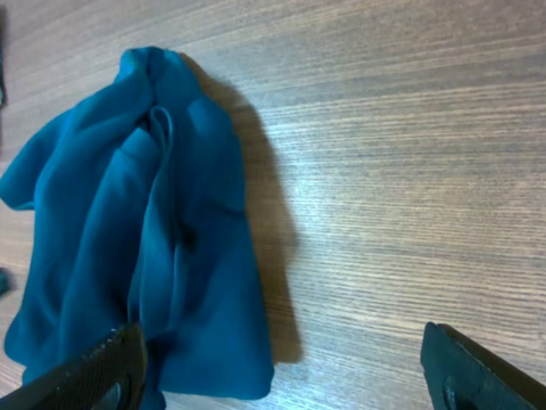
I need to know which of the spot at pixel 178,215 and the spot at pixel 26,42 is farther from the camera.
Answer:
The spot at pixel 26,42, I'd say.
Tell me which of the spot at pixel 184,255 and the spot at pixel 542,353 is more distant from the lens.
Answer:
It's the spot at pixel 184,255.
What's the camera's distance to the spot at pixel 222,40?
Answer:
Approximately 295 mm.
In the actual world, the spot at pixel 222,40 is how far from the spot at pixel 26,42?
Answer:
They're about 293 mm apart.
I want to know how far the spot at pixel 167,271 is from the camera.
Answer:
The depth is 240 mm.
